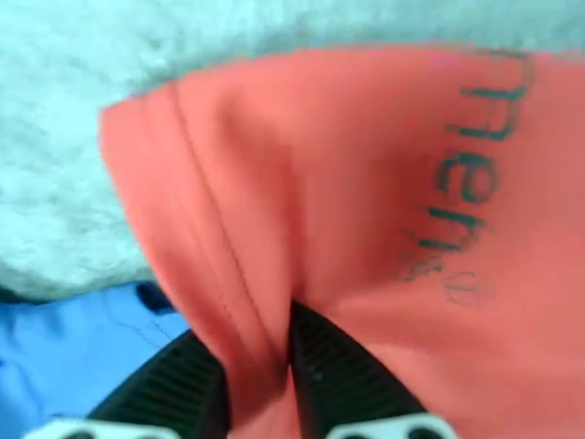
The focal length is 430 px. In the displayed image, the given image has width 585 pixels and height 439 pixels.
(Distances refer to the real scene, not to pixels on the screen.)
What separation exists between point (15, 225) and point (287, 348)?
0.271 ft

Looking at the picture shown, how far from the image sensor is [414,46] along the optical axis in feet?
0.30

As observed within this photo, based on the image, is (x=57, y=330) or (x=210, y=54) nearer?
(x=210, y=54)

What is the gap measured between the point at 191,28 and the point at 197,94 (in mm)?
14

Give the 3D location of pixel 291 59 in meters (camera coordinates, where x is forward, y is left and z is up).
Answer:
(0.091, 0.000, 0.034)

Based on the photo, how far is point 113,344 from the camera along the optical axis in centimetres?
14.1

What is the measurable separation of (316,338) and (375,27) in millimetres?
71

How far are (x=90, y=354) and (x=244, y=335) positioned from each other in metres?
0.07

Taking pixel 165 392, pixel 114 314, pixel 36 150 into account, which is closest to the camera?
pixel 165 392

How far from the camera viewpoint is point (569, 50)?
0.313 feet

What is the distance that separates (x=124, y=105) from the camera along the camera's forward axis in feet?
0.31

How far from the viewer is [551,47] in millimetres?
95

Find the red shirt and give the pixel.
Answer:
[369, 183]

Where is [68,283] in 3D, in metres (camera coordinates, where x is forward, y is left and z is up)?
(0.132, 0.069, -0.020)

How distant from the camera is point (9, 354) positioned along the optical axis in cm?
13.7

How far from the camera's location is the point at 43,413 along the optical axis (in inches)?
6.22

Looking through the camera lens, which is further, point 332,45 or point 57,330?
point 57,330

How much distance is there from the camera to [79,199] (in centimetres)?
11.4
